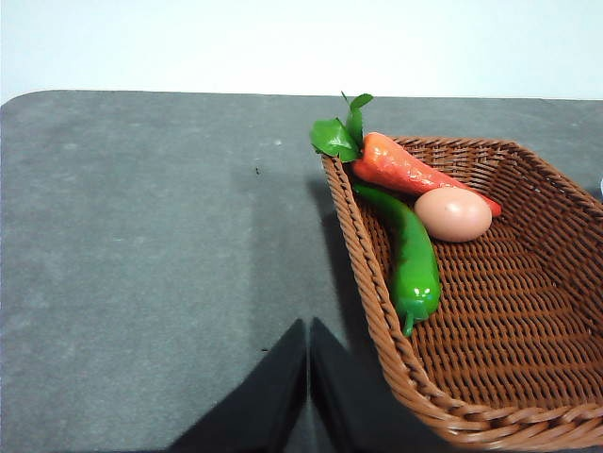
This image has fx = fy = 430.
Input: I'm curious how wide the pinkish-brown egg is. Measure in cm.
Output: Approx. 6 cm
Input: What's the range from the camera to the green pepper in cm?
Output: Approx. 26 cm
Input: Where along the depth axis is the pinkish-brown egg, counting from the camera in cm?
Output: Approx. 33 cm
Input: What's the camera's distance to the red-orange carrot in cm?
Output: Approx. 36 cm
